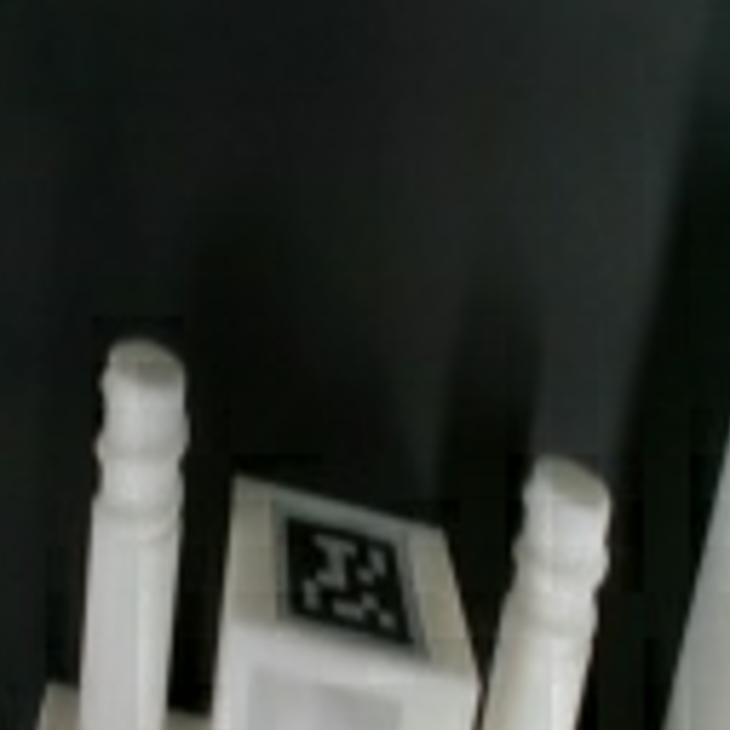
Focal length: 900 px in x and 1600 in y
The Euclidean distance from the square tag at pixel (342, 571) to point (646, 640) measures 65 millimetres.
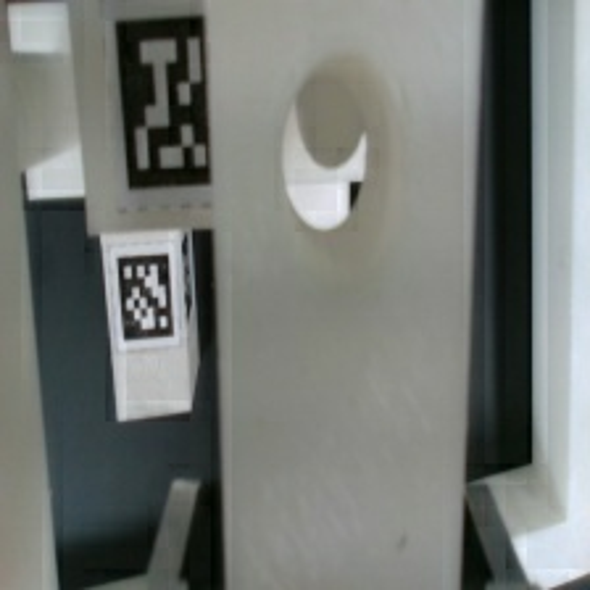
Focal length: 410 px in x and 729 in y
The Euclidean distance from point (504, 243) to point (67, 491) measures 230 millimetres.
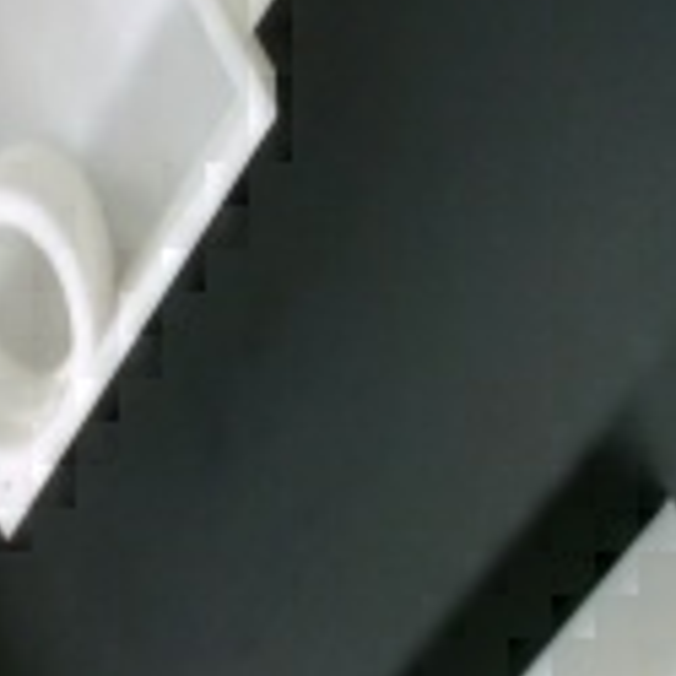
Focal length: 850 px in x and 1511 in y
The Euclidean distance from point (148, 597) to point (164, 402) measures 28 millimetres.
